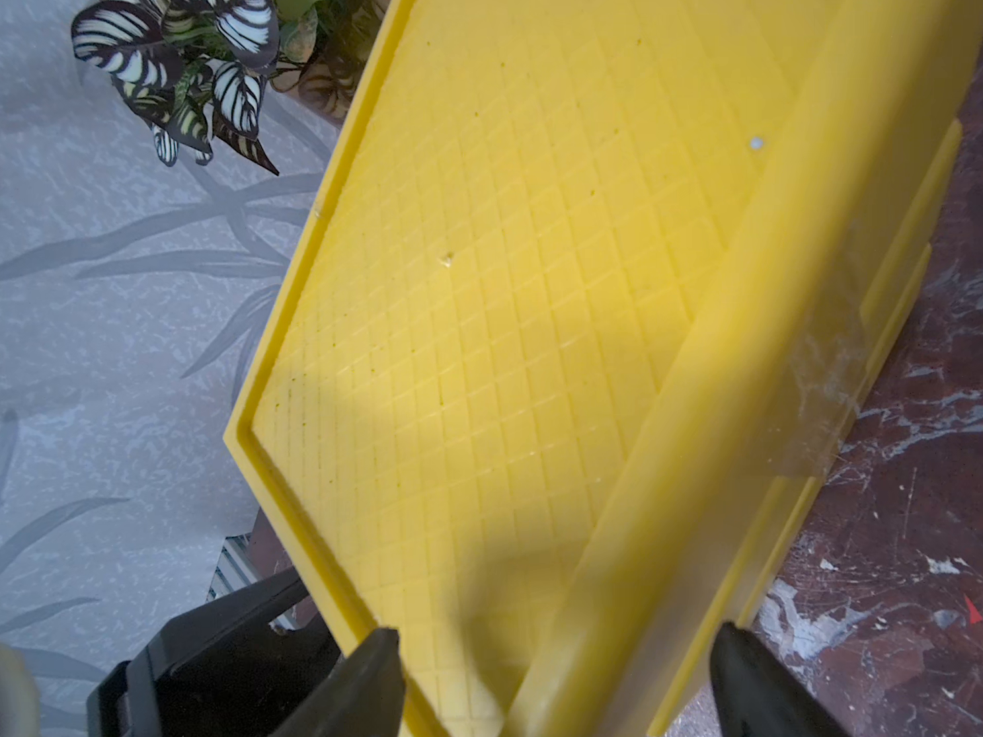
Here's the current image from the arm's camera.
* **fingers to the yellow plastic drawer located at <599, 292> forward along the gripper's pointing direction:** 3 centimetres
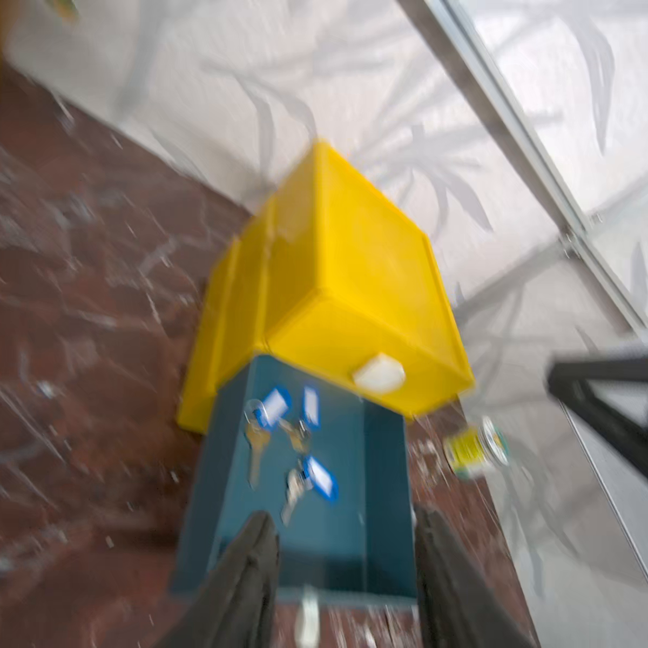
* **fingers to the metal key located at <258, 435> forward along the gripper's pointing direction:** 18 centimetres
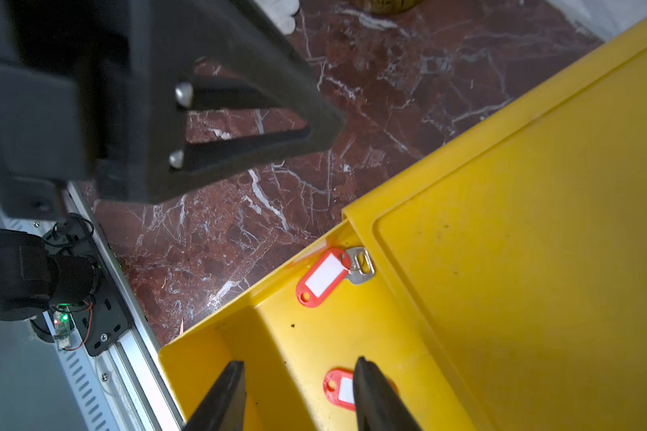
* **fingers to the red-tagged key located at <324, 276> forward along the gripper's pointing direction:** 10 centimetres
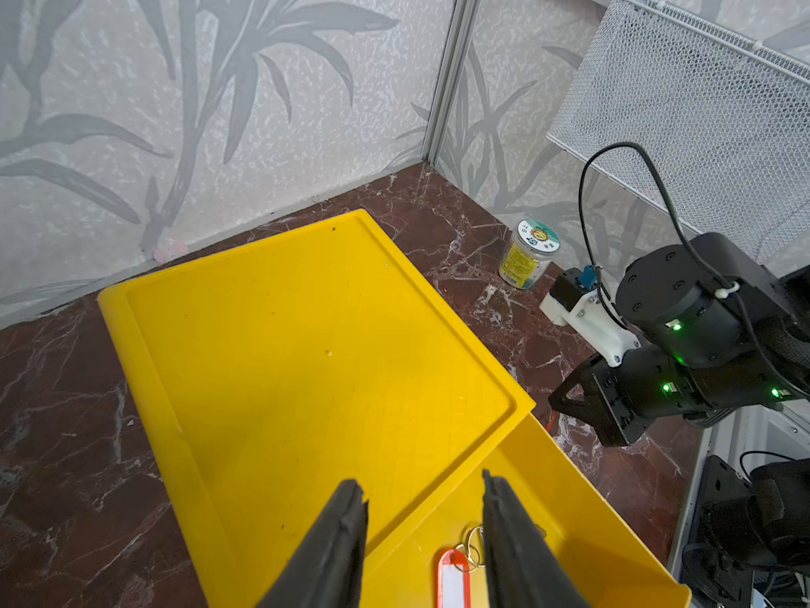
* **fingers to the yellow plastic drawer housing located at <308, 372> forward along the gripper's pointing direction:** 10 centimetres
